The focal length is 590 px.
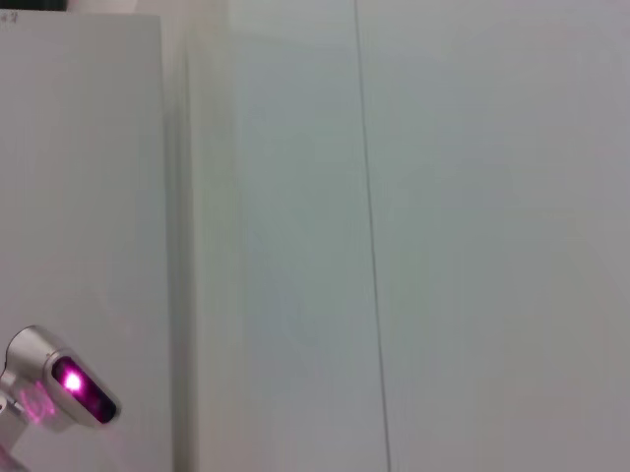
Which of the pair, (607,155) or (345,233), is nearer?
(607,155)

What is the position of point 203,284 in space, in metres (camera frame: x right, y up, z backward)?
(-0.228, -0.091, -1.148)

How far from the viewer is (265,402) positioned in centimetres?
90.0

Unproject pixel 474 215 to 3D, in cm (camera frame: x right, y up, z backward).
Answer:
(12.2, 1.7, -47.6)

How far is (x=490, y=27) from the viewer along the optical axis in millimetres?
449

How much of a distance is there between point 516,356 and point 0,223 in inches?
46.21

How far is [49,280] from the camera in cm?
128.3

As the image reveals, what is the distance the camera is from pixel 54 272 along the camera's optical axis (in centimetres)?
128.6

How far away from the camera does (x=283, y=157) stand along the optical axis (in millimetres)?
792

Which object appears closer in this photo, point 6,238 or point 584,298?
point 584,298

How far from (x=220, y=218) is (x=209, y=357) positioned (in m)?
0.286

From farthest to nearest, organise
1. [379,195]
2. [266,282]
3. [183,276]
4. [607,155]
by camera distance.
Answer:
[183,276]
[266,282]
[379,195]
[607,155]

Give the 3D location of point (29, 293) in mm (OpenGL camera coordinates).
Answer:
(-620, -118, -1276)

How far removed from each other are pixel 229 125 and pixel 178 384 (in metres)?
0.651

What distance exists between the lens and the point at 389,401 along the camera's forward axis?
0.600m

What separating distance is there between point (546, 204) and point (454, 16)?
0.572ft

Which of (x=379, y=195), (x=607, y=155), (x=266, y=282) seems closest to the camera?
(x=607, y=155)

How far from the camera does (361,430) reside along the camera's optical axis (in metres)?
0.653

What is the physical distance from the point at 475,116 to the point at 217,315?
2.417 ft

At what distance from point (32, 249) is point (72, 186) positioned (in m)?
0.157

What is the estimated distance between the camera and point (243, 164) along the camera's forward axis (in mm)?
916

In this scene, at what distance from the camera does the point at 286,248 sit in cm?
80.5

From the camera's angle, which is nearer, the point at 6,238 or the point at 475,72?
the point at 475,72
